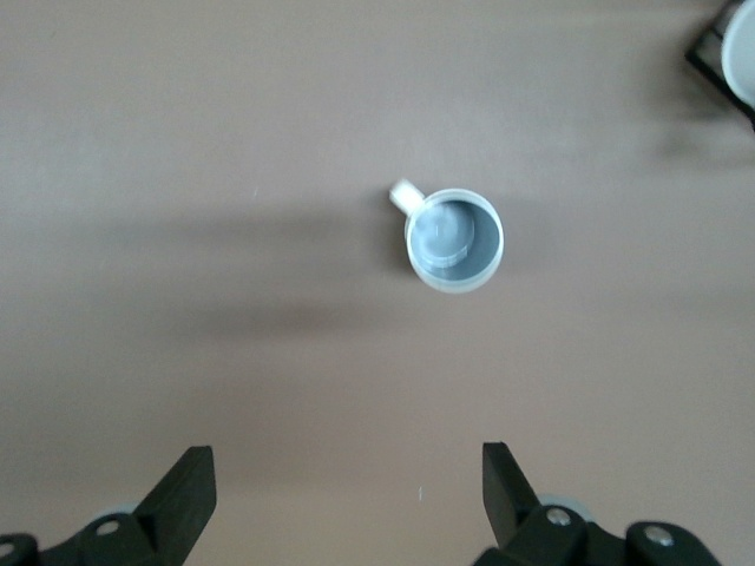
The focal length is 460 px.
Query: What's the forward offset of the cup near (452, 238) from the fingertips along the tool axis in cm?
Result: 31.3 centimeters
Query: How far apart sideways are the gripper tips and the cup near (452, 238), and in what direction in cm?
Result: right 8.7 centimeters
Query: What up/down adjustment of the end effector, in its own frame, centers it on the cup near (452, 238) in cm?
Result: up 7.1 centimeters
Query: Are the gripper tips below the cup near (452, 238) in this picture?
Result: yes
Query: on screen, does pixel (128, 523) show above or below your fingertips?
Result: below
